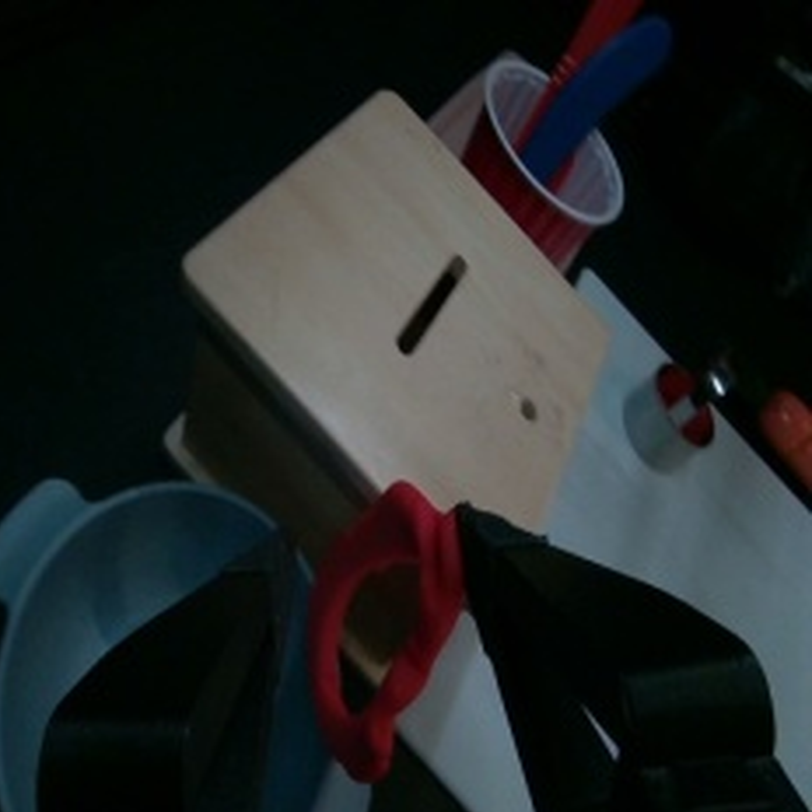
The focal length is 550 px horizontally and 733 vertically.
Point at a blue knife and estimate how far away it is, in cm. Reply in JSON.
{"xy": [628, 61], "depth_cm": 32.2}
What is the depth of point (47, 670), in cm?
23.2
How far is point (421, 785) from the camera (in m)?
0.305
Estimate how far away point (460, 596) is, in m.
0.135
